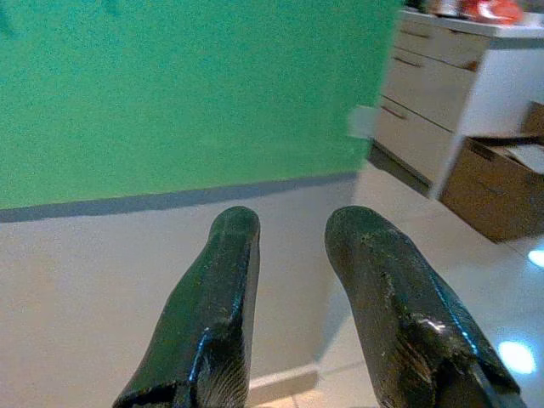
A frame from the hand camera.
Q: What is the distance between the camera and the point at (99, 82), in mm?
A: The z-distance from the camera to the point at (99, 82) is 341 mm.
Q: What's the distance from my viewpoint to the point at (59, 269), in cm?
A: The z-distance from the camera to the point at (59, 269) is 46.0 cm.
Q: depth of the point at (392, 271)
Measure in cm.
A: From the viewpoint of this photo, the point at (392, 271) is 6.7 cm away.
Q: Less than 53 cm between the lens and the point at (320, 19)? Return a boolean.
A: true
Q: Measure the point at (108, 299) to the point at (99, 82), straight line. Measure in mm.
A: The distance from the point at (108, 299) to the point at (99, 82) is 324 mm.
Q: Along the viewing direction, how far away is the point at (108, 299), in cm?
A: The point at (108, 299) sits 51.3 cm from the camera.
